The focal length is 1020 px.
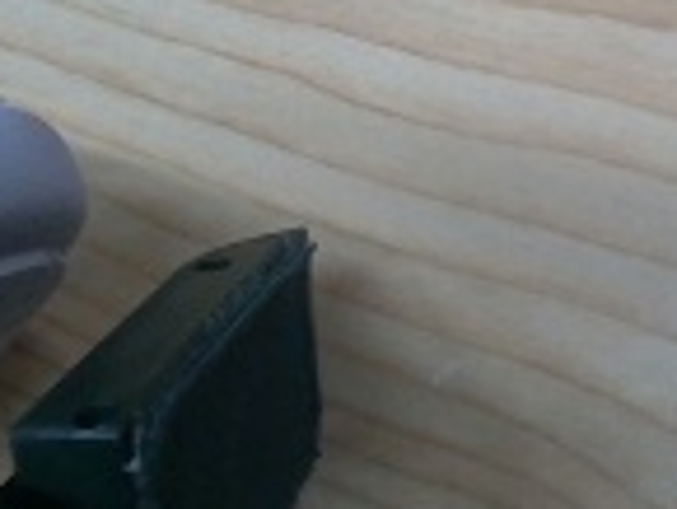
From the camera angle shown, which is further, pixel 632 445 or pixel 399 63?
pixel 399 63

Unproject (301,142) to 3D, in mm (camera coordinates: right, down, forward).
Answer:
(-4, -14, 126)

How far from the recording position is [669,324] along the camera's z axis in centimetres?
10.5

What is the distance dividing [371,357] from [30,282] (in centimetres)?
3.4

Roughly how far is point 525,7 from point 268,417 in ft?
0.23

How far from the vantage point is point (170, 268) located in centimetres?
12.2

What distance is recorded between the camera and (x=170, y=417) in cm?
6.8

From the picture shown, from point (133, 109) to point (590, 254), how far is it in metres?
0.06

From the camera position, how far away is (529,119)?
0.12 meters

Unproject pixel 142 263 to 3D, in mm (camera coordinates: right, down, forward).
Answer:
(-21, 1, 123)

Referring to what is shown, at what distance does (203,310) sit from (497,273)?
4.3cm

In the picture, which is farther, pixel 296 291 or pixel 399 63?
pixel 399 63

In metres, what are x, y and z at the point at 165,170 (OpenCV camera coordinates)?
(-0.020, -0.010, 0.128)

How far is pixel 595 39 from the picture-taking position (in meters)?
0.13

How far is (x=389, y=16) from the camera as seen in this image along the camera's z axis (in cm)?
13.4

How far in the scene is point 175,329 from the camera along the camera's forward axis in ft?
0.25

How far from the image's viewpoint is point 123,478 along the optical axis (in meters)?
0.07

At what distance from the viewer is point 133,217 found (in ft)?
0.41

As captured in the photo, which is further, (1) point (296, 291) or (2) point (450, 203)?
(2) point (450, 203)

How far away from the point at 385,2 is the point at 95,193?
0.04m

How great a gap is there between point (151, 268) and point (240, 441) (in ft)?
0.15
